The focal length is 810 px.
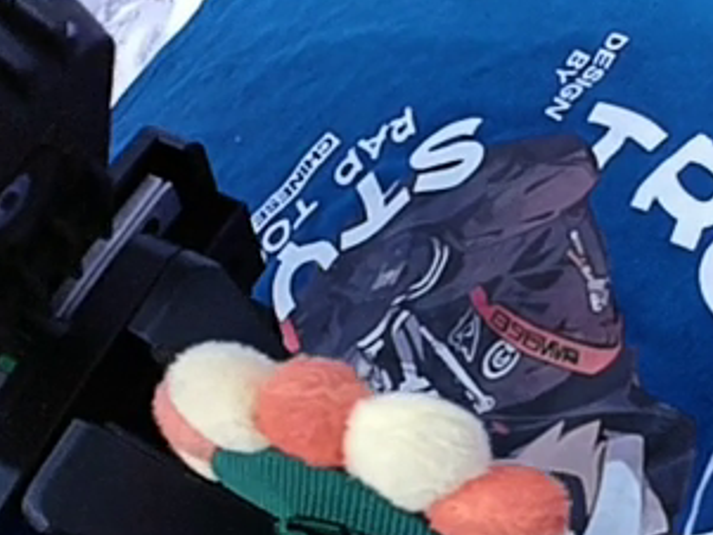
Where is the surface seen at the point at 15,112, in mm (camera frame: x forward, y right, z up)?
(69, -32, 14)

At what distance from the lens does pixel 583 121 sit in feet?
0.756

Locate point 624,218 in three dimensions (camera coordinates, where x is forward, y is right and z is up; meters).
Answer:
(0.204, 0.070, 0.013)

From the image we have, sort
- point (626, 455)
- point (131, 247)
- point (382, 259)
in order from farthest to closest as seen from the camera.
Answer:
point (382, 259)
point (626, 455)
point (131, 247)

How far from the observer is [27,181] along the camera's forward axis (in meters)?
0.081

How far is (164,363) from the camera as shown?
13.2cm

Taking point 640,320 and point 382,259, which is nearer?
point 640,320

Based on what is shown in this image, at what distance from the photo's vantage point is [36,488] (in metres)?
0.119

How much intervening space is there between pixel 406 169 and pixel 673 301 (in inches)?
4.58

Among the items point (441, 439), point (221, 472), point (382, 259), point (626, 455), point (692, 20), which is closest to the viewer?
point (441, 439)

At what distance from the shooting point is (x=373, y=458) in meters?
0.094

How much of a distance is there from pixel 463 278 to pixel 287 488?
133 millimetres

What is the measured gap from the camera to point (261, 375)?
0.336ft

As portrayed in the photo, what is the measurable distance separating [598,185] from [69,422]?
0.152 meters

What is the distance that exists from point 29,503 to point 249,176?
9.22 inches

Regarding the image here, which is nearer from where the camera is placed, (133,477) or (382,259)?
(133,477)

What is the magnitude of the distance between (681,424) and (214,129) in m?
0.281

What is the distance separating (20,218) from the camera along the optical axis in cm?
8.5

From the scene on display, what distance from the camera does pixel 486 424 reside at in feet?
0.657

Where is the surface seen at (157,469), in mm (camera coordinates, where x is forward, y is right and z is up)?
(123, -32, -31)

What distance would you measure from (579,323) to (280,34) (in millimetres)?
253

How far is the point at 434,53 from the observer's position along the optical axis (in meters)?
0.298

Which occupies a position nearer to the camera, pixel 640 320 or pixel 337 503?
pixel 337 503
